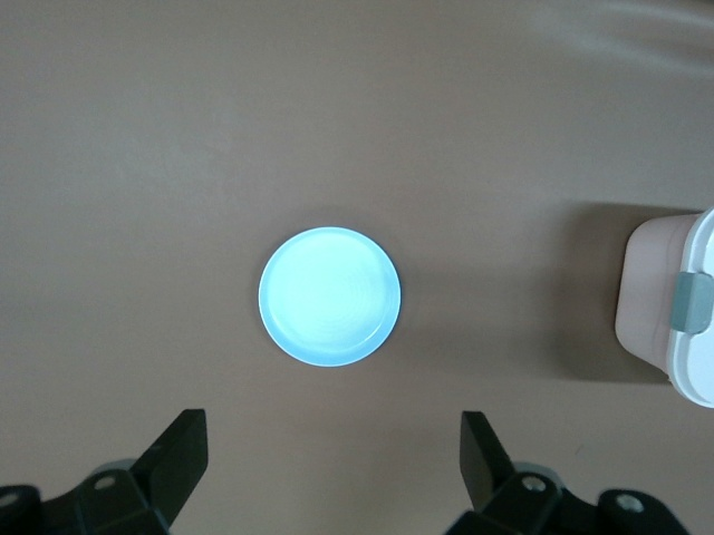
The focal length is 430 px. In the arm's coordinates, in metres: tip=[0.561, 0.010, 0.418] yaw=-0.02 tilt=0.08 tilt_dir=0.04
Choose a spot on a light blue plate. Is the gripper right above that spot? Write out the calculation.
Light blue plate: pixel (328, 292)
Going straight down, the gripper lands at: (328, 293)
Offset right in the picture ~ 0.000 m
Offset up in the picture ~ 0.001 m
Picture right, in the arm's axes = (cos(yaw), sin(yaw)) = (cos(-0.02), sin(-0.02)) = (1.000, -0.020)
Picture up, in the arm's axes = (-sin(yaw), cos(yaw)) = (0.020, 1.000)
Move = offset right * picture right + offset up * picture up = 0.000 * (1.000, -0.020) + 0.001 * (0.020, 1.000) = (0.000, 0.001) m
Goal = tip + move = (0.561, 0.010) + (0.000, 0.001) = (0.561, 0.011) m
Length of the move = sqrt(0.000**2 + 0.001**2) = 0.001 m
Lined up (within 0.02 m)? 0.001 < 0.02, so yes
